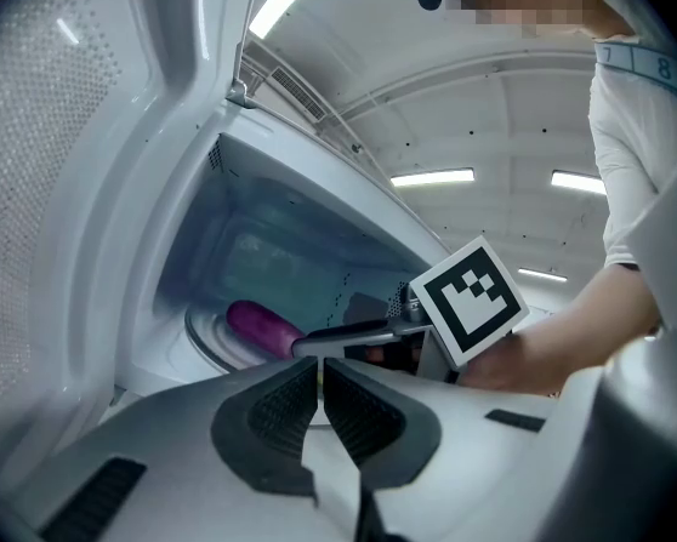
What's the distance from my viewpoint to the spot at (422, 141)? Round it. 253 centimeters
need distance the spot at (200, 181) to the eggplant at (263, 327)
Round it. 15 centimeters
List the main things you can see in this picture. Microwave, eggplant, turntable, grippers, marker tag, person's arm, ceiling lights
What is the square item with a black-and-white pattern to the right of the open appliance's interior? It is a printed fiducial marker tag.
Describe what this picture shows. A wrist-mounted camera looks into an open microwave where a gripper with a marker tag is by a purple eggplant on the turntable, with a person's arm at the right.
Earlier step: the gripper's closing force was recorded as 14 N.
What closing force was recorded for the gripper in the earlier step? 14 N
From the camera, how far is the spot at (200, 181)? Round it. 11 centimeters
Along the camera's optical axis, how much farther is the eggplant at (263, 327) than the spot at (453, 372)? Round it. 8 centimeters
